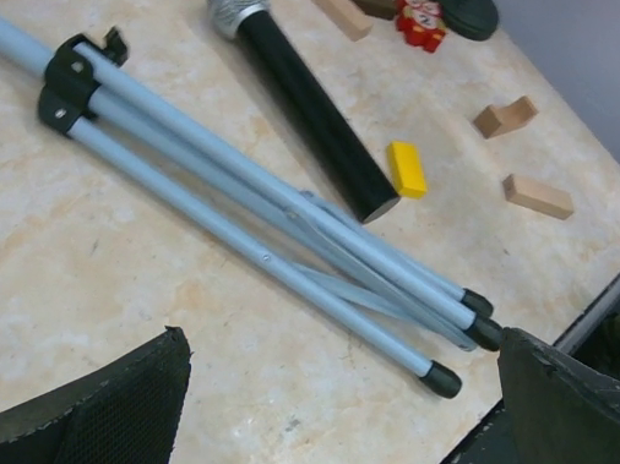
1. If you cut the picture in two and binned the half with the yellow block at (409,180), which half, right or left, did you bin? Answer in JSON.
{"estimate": "right"}
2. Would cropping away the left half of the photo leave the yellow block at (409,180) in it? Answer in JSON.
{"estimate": "yes"}
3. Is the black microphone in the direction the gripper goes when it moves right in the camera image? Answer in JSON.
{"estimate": "no"}
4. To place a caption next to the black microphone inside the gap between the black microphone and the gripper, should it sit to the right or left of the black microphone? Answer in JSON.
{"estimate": "right"}
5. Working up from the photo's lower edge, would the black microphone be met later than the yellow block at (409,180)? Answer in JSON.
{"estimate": "yes"}
